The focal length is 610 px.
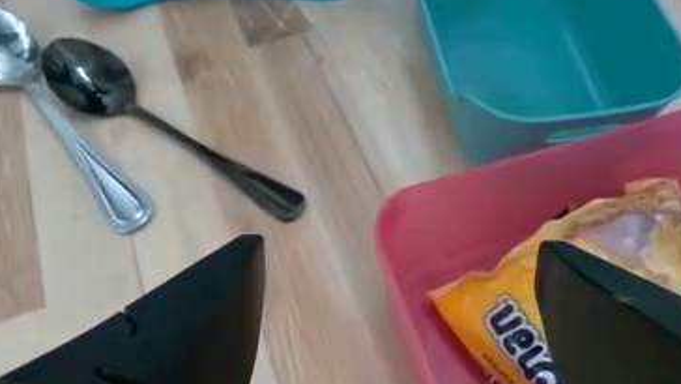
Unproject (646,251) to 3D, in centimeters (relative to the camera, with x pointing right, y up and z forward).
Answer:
(11.9, -2.3, 23.6)

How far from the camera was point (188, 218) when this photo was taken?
299mm

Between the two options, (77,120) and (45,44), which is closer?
(77,120)

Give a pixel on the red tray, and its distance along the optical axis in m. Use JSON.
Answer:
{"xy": [534, 197], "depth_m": 0.253}

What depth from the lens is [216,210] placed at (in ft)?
0.984

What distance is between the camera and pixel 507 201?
0.816ft

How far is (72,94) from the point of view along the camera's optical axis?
32.1 centimetres

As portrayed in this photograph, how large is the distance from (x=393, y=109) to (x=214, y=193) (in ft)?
0.344

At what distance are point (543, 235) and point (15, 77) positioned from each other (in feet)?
0.947

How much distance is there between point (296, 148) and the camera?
0.317 m

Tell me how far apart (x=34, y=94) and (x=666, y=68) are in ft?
1.065

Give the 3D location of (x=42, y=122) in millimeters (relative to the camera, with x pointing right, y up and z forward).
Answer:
(-163, 38, 331)

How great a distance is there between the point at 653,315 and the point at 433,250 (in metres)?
0.187

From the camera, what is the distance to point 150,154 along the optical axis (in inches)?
12.52

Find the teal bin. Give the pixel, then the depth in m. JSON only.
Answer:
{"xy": [543, 15], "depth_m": 0.354}

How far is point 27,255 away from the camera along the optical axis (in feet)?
0.955

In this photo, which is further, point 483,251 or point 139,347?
point 483,251

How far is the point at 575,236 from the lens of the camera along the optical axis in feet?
0.823
